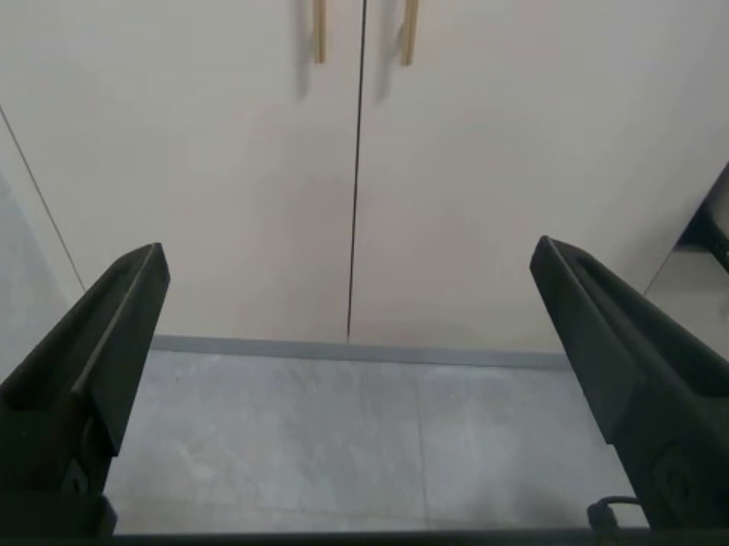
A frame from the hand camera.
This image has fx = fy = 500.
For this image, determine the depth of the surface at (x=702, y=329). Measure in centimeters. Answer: 76.7 centimeters.
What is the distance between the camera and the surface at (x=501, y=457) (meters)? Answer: It's roughly 0.781 meters from the lens.
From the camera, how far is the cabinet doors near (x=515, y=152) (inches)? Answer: About 21.9 inches.
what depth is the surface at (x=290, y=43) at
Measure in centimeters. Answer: The depth is 46.6 centimeters.
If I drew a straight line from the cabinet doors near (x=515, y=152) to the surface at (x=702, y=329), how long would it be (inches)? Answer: The distance is about 17.5 inches.
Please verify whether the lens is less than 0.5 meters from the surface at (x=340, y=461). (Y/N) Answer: N.
